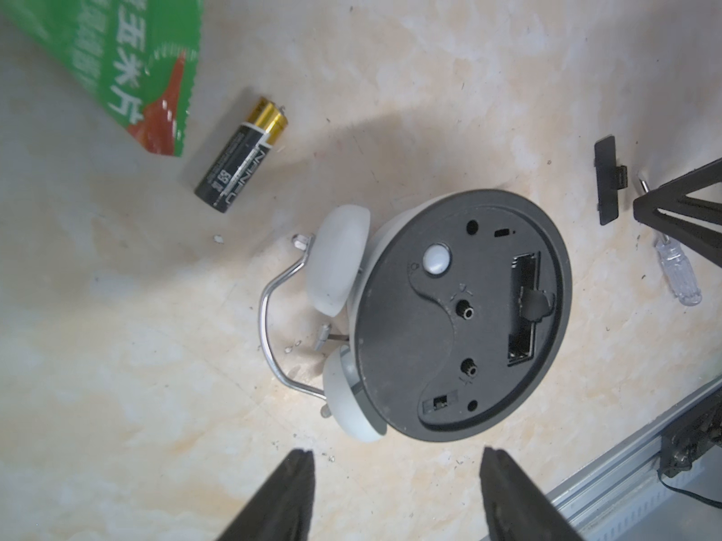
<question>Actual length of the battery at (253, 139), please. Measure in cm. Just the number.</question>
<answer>4.8</answer>
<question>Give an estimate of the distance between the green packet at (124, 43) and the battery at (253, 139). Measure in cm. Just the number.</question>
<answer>4.7</answer>
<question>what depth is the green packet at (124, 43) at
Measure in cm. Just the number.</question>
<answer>8.2</answer>
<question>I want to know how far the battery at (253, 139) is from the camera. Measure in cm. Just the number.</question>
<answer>12.6</answer>
